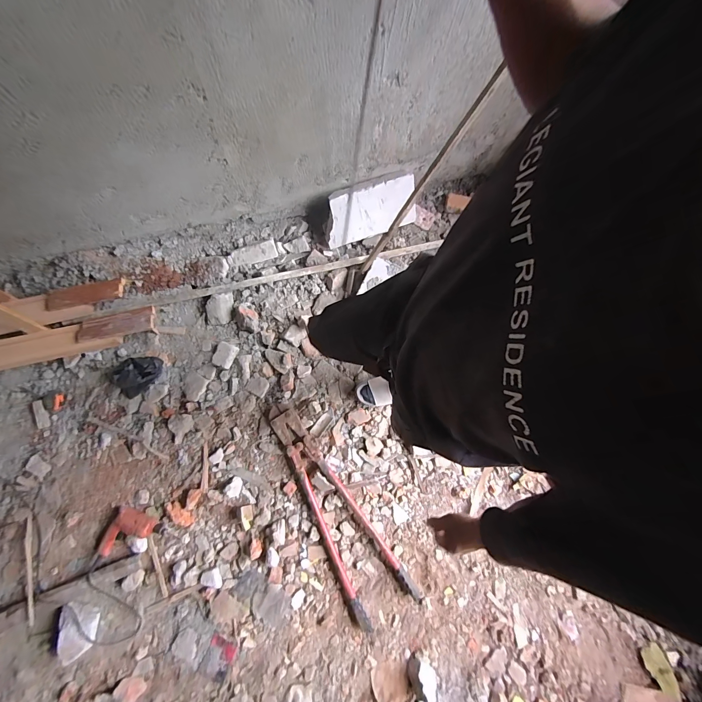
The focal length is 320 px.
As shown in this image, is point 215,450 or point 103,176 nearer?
point 103,176

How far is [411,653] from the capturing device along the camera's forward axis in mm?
1186

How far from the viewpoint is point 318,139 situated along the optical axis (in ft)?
3.440

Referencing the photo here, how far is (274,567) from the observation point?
1198mm

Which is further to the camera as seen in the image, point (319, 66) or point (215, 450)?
point (215, 450)

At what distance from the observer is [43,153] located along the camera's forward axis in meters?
0.858

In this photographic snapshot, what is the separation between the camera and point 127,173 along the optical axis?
98.6 centimetres

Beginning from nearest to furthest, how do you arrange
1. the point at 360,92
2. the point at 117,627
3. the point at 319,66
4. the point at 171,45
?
the point at 171,45
the point at 319,66
the point at 360,92
the point at 117,627

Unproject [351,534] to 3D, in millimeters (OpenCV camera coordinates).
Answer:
(1, 704, 1234)

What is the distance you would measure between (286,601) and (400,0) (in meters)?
1.830

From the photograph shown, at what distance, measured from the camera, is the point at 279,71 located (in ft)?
2.686

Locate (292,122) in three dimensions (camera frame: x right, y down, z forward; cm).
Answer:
(-17.5, -67.9, 95.8)

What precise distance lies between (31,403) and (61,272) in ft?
1.743

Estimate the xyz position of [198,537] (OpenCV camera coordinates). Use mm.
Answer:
(-579, 708, 1222)

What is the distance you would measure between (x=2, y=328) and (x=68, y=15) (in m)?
1.103

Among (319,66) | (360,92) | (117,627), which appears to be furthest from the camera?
(117,627)

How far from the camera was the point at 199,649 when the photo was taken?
1.151 metres

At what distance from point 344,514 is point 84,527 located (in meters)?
0.976

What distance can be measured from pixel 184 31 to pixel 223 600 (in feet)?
5.490

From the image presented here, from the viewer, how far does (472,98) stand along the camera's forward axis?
1057 millimetres

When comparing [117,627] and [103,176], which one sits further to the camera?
[117,627]

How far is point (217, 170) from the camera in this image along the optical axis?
1067 mm

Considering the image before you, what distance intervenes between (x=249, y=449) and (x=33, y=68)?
1.173m
